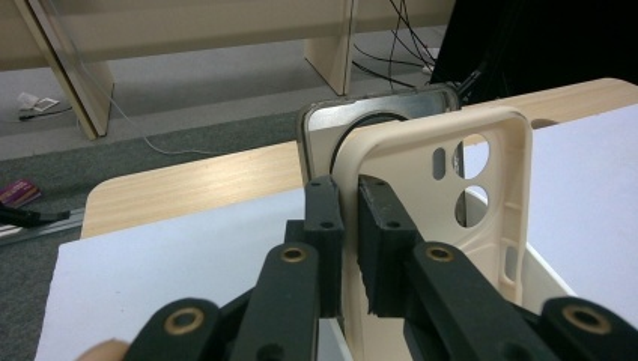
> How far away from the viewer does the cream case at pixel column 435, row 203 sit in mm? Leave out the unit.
147
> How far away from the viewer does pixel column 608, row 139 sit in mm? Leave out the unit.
381
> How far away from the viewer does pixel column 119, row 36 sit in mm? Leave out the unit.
1294
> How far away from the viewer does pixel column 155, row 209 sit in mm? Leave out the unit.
309
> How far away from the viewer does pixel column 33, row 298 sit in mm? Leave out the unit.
939
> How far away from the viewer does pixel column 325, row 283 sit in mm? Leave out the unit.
80
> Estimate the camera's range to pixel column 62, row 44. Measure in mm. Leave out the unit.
1235
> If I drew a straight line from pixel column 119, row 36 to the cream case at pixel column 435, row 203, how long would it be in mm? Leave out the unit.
1543
